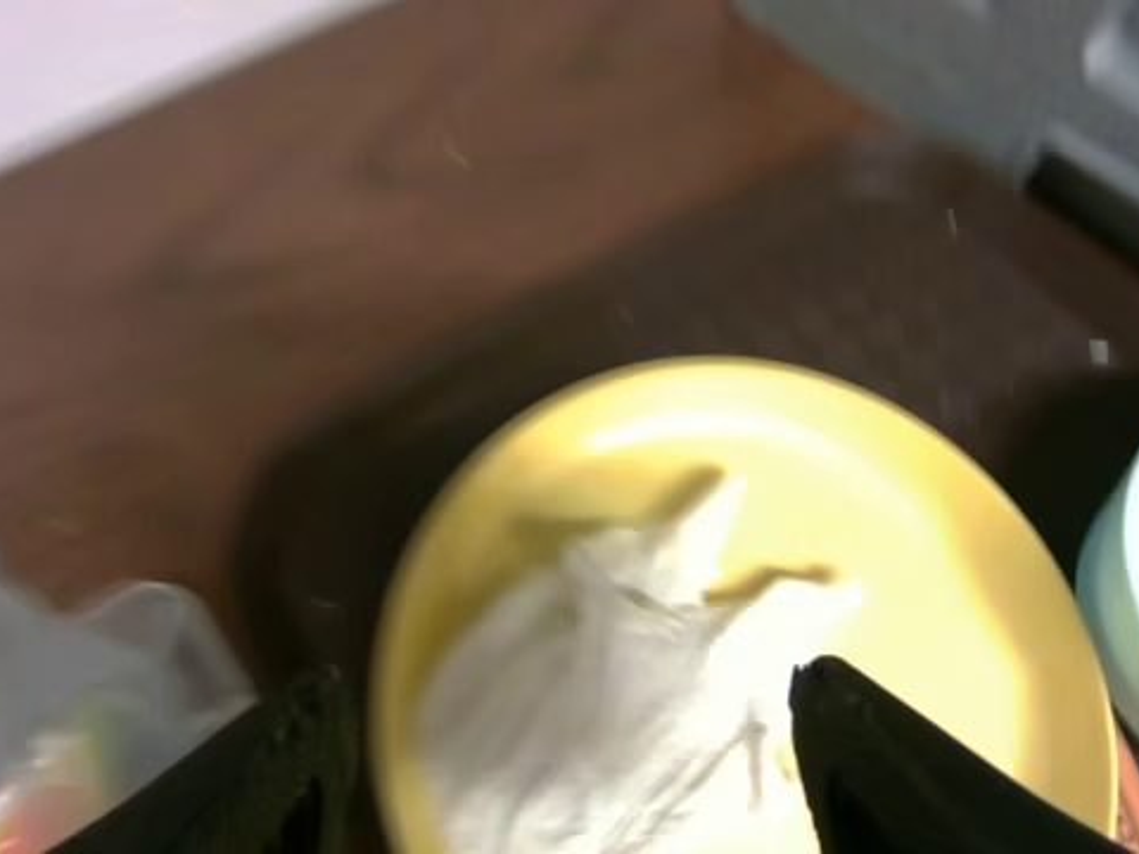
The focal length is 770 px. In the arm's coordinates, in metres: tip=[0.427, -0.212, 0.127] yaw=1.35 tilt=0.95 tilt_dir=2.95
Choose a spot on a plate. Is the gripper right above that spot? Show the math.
Plate: pixel (872, 506)
Spot straight below the gripper: (573, 774)
Error right in the image ≈ 0.088 m
Error up in the image ≈ 0.074 m
Image right, in the arm's axes = (cos(yaw), sin(yaw)) = (cos(1.35), sin(1.35)) = (0.219, 0.976)
Image up, in the arm's axes = (-sin(yaw), cos(yaw)) = (-0.976, 0.219)
Move = error right × image right + error up × image up = 0.088 × (0.219, 0.976) + 0.074 × (-0.976, 0.219) = (-0.053, 0.102) m
Target = tip + move = (0.427, -0.212) + (-0.053, 0.102) = (0.374, -0.110) m
Length of the move = √((-0.053)² + 0.102²) = 0.115 m
Lined up (within 0.02 m)? 0.115 ≥ 0.02, so no
